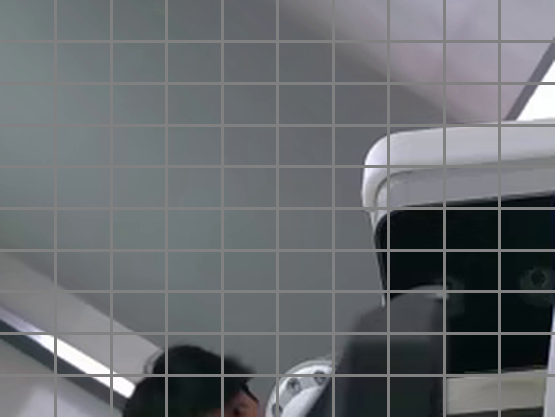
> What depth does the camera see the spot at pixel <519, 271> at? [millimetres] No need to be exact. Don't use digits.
one hundred fifty-six millimetres
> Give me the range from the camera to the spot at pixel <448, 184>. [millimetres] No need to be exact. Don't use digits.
one hundred fifty-six millimetres
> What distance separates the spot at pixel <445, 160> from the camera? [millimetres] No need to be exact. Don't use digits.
one hundred sixty millimetres
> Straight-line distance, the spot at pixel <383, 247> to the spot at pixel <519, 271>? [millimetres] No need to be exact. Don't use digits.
twenty-six millimetres
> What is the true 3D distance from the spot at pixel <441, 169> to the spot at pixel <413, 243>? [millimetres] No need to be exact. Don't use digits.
fifteen millimetres
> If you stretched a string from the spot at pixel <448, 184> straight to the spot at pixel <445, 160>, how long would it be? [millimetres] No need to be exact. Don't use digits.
six millimetres
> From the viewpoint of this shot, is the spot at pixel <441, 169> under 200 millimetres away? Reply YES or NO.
YES
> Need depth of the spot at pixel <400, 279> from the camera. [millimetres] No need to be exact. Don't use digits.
one hundred sixty-three millimetres
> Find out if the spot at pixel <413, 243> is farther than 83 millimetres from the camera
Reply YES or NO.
YES
